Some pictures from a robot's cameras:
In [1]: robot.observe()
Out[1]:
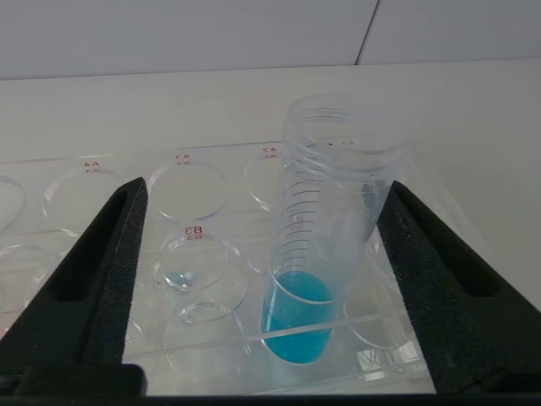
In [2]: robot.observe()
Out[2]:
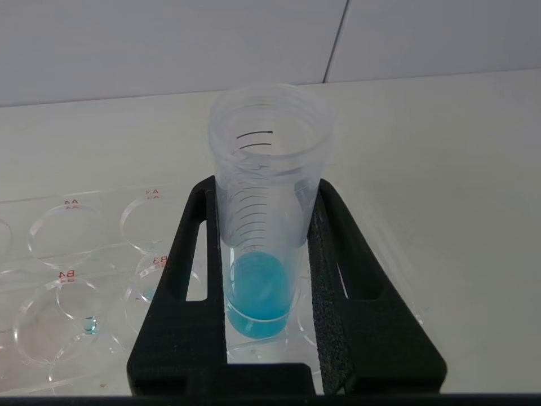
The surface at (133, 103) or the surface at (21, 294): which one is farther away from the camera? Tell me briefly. The surface at (133, 103) sits farther back.
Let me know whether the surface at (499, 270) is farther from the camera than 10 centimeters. yes
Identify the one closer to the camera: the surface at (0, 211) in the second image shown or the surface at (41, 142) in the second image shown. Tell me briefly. The nearer one is the surface at (0, 211) in the second image shown.
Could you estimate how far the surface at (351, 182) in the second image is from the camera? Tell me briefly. I'd say 29.3 centimeters.
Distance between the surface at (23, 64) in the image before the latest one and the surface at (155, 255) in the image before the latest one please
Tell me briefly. The distance is about 20.2 centimeters.
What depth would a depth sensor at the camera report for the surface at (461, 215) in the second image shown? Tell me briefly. Estimated at 29.1 centimeters.
